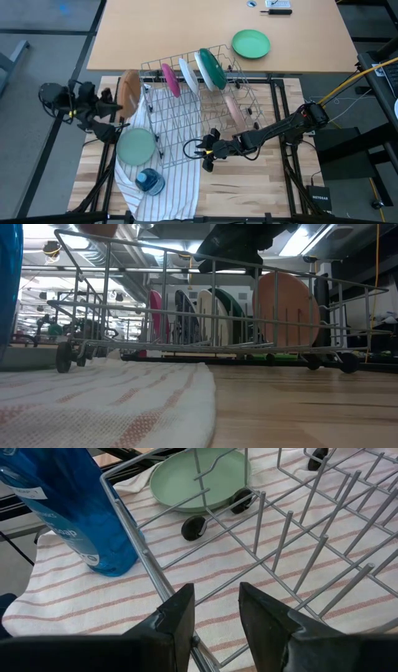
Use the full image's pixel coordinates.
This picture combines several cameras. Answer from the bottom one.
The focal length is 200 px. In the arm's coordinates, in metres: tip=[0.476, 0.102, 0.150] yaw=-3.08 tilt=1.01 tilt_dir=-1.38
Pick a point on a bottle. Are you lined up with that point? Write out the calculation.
Bottle: pixel (75, 511)
Going straight down, the gripper lands at: (235, 650)
Offset right in the picture ≈ -0.158 m
Offset up in the picture ≈ 0.127 m
Picture right, in the arm's axes = (cos(yaw), sin(yaw)) = (cos(-3.08), sin(-3.08)) = (-0.998, -0.062)
Picture up, in the arm's axes = (-sin(yaw), cos(yaw)) = (0.062, -0.998)
Move = offset right × picture right + offset up × picture up = -0.158 × (-0.998, -0.062) + 0.127 × (0.062, -0.998) = (0.166, -0.117) m
Target = tip + move = (0.476, 0.102) + (0.166, -0.117) = (0.642, -0.015) m
Distance to move = √(0.166² + (-0.117)²) = 0.203 m
Lined up (within 0.02 m)? 0.203 ≥ 0.02, so no
